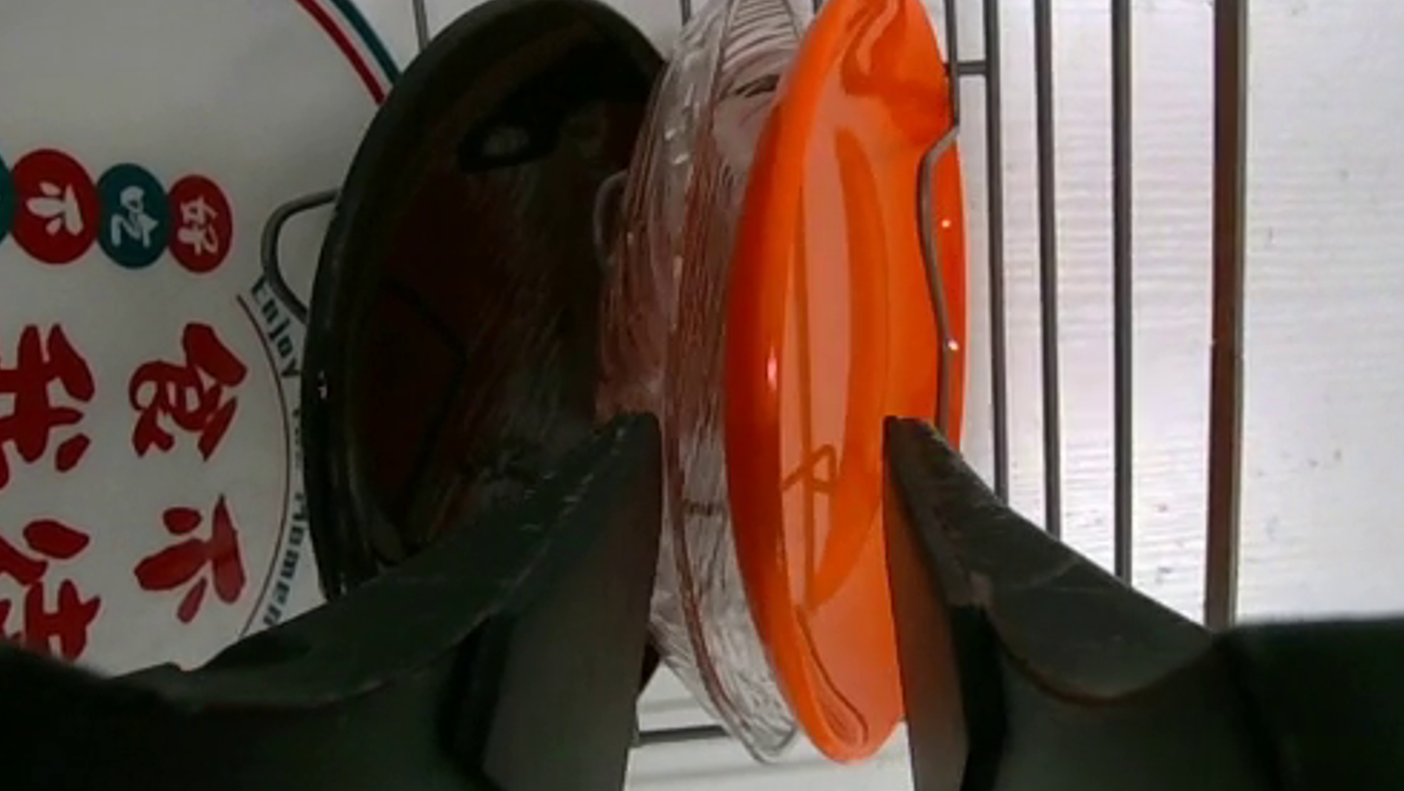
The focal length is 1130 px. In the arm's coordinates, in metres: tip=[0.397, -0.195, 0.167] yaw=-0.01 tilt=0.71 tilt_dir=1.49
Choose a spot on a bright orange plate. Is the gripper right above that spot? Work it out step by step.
Bright orange plate: pixel (835, 342)
Spot straight below the gripper: (761, 414)
Error right in the picture ~ 0.013 m
Error up in the picture ~ 0.003 m
Picture right, in the arm's axes = (cos(yaw), sin(yaw)) = (cos(-0.01), sin(-0.01)) = (1.000, -0.010)
Picture up, in the arm's axes = (-sin(yaw), cos(yaw)) = (0.010, 1.000)
Move = error right * picture right + error up * picture up = 0.013 * (1.000, -0.010) + 0.003 * (0.010, 1.000) = (0.013, 0.003) m
New position = tip + move = (0.397, -0.195) + (0.013, 0.003) = (0.410, -0.192) m
Length of the move = sqrt(0.013**2 + 0.003**2) = 0.013 m
Lined up (within 0.02 m)? 0.013 < 0.02, so yes
